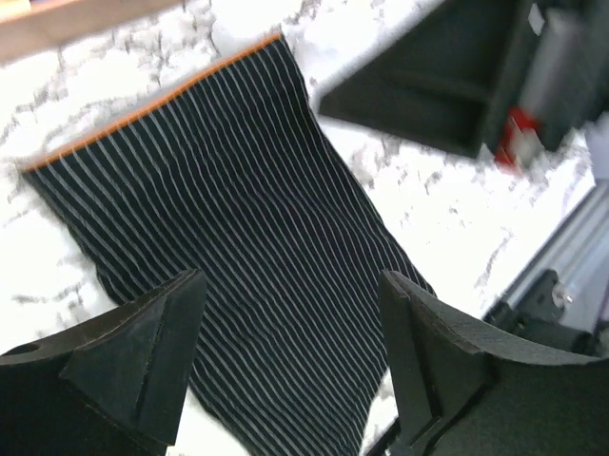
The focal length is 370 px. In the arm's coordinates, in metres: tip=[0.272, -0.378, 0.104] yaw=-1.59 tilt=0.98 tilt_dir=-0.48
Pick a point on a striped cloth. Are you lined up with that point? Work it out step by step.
Striped cloth: at (221, 180)
Where the gripper would land if it went straight down: (217, 261)
Error right in the image ≈ 0.003 m
Error up in the image ≈ 0.048 m
Image right, in the arm's axes = (cos(yaw), sin(yaw)) = (cos(-1.59), sin(-1.59)) = (-0.019, -1.000)
Image up, in the arm's axes = (-sin(yaw), cos(yaw)) = (1.000, -0.019)
Move = error right · image right + error up · image up = 0.003 · (-0.019, -1.000) + 0.048 · (1.000, -0.019) = (0.048, -0.004) m
New position = tip + move = (0.272, -0.378) + (0.048, -0.004) = (0.320, -0.382) m
Distance to move = √(0.048² + (-0.004)²) = 0.048 m
Lined up (within 0.02 m)? 0.048 ≥ 0.02, so no
